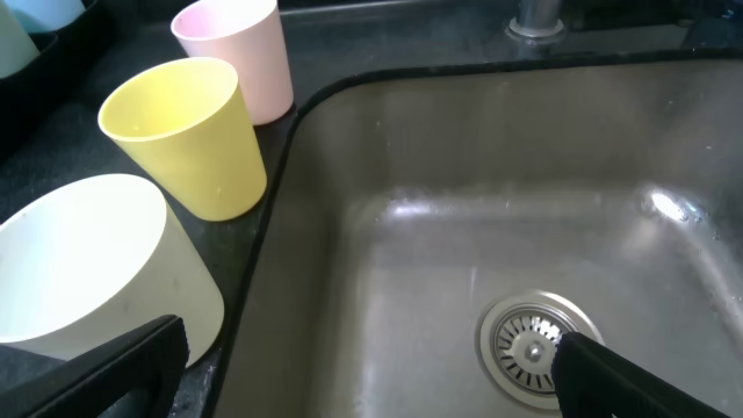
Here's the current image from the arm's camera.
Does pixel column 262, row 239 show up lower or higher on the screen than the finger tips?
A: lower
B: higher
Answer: B
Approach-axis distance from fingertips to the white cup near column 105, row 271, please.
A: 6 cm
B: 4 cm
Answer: B
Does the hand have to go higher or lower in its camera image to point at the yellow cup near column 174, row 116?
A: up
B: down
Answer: A
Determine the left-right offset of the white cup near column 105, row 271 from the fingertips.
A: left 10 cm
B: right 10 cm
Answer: A
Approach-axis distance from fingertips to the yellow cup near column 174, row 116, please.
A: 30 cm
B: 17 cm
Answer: B
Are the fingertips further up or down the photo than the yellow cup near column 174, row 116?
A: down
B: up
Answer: A
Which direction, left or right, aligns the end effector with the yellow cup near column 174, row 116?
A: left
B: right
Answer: A
